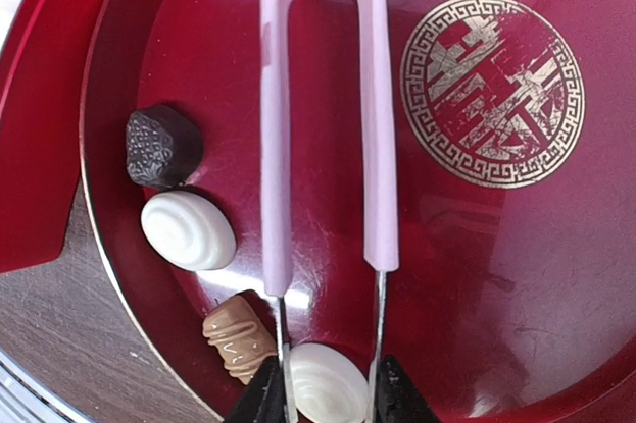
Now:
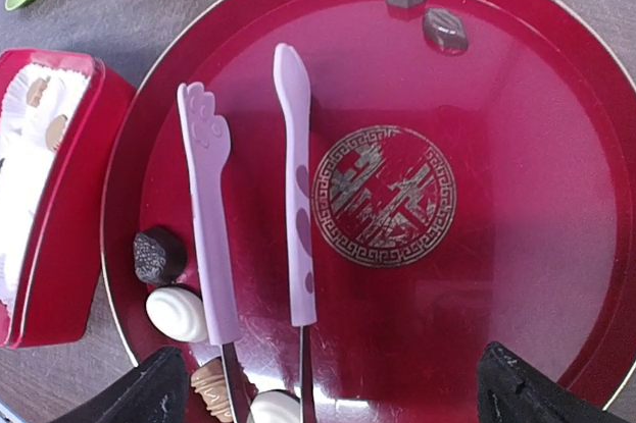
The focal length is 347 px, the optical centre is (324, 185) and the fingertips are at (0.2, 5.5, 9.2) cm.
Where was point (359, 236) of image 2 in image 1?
[464, 139]
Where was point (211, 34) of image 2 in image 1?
out of view
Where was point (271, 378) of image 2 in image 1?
[315, 325]
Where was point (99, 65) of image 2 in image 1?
out of view
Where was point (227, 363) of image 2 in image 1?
[282, 327]
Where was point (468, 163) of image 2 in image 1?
[598, 70]
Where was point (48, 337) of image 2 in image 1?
[14, 261]
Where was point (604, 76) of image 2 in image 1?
out of view
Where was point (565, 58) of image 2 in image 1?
out of view
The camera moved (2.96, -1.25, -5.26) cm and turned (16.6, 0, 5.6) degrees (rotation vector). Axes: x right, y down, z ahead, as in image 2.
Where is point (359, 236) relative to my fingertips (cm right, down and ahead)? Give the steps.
Match in image 1: (464, 139)
Lens distortion: small
With the camera's turn undone = (464, 139) rotated by (-16.6, 0, -5.6) degrees = (464, 227)
Shift in x = 464 − 359 = 105 px
Pixels from centre = 464 − 324 = 140 px
Depth = (focal length × move right − pixels from centre × move ahead) ÷ shift = (347 × 2.96 − 140 × (-5.26)) ÷ 105 = (1027.12 − (-736.4)) ÷ 105 = 1763.52 ÷ 105 = 16.8 cm
Right of the camera = (x − centre x) × depth ÷ focal length = (359 − 324) × 16.8 ÷ 347 = 1.7 cm
Down from the camera = (y − centre y) × depth ÷ focal length = (236 − 185) × 16.8 ÷ 347 = 2.5 cm
From the fingertips = (right, down, depth) − fingertips = (1.7, 2.5, 16.8) − (0.2, 5.5, 9.2) = (1.5, -3.0, 7.6) cm
Is that point where the fingertips would close? no
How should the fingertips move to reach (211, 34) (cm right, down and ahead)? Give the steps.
Match in image 1: out of view, so can't triangulate
Depth by eye ≈ 19.5 cm
Right of the camera ≈ -7.1 cm
Down from the camera ≈ -9.4 cm
From the fingertips = (right, down, depth) − fingertips = (-7.1, -9.4, 19.5) − (0.2, 5.5, 9.2) = (-7.3, -14.9, 10.3) cm
Is that point where the fingertips would close? no
